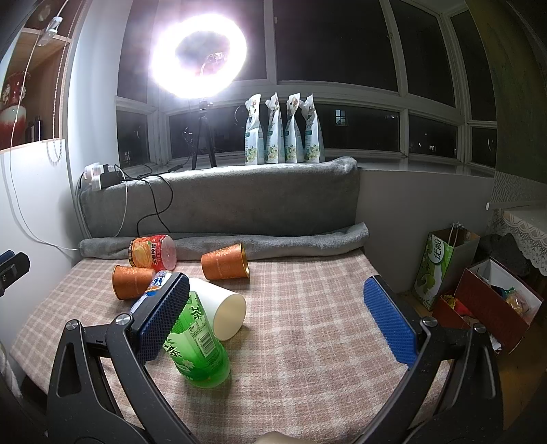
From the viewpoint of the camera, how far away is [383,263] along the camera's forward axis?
1.815 feet

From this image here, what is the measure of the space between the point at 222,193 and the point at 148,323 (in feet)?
1.382

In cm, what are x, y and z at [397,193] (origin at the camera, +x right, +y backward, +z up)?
(31.9, -48.2, 6.0)

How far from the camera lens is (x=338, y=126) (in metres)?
1.144

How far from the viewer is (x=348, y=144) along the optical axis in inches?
46.57

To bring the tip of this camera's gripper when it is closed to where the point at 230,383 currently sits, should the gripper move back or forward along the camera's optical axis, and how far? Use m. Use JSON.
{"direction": "forward", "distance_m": 0.057}

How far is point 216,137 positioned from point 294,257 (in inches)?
38.56

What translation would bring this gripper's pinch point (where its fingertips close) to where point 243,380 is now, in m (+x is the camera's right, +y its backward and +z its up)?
(-0.038, -0.063, -0.158)

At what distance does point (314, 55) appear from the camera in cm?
98.2

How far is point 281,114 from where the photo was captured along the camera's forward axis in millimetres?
602

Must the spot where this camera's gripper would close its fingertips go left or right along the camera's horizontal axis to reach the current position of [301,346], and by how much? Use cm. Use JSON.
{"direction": "right", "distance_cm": 3.4}

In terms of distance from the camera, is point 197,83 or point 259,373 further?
point 197,83

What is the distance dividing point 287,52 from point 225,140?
0.663m

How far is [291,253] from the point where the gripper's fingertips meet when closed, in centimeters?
32.6

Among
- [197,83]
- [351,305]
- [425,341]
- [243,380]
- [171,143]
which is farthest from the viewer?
[171,143]

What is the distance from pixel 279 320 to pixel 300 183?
29.4 cm

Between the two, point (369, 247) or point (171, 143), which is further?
point (171, 143)

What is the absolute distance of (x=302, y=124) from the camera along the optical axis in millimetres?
608

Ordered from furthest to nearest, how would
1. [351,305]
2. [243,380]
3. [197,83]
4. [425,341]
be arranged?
[197,83]
[351,305]
[243,380]
[425,341]

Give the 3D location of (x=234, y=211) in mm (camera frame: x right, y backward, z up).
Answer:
(-93, -482, 12)

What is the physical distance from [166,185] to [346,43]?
1.345 m

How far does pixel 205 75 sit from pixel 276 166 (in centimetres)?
33.7

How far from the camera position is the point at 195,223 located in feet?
1.599

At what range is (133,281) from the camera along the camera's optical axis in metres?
0.303

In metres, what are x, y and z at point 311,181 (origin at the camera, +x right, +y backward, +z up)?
(0.082, -0.465, 0.077)

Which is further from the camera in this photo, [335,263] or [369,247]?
[369,247]

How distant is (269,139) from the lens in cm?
60.5
